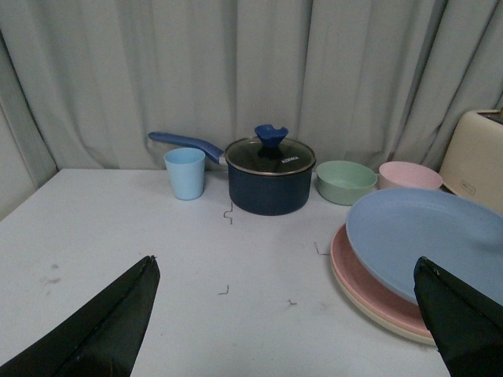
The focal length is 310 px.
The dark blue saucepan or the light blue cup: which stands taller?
dark blue saucepan
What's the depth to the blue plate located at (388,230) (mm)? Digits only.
465
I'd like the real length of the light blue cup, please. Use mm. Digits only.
102
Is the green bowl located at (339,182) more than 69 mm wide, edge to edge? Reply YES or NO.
YES
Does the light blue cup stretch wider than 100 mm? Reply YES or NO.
NO
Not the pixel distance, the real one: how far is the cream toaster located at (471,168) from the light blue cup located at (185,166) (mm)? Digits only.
533
